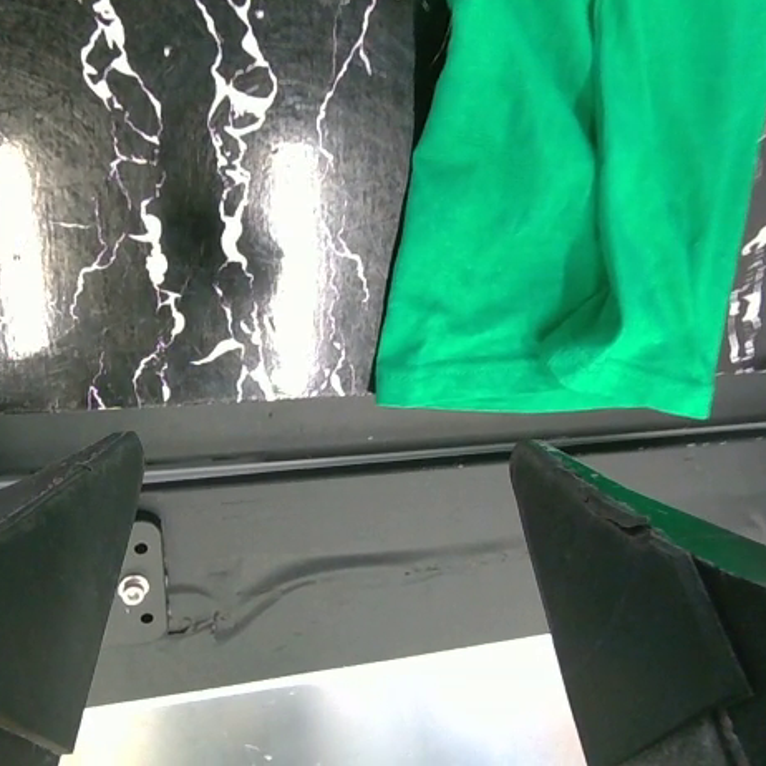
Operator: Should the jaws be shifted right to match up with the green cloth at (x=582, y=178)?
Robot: yes
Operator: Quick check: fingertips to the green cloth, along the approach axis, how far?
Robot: 16.7 cm
